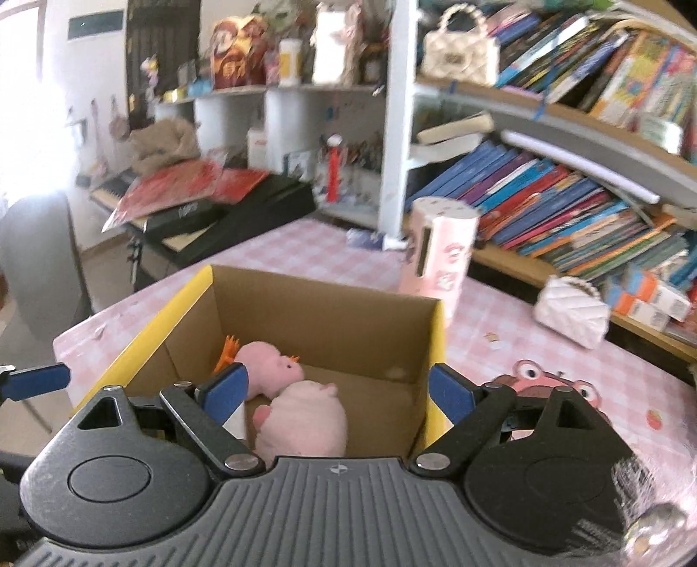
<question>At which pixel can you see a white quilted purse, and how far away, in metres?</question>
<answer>(570, 311), 0.377m</answer>
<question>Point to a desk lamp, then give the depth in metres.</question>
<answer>I can't spot any desk lamp.</answer>
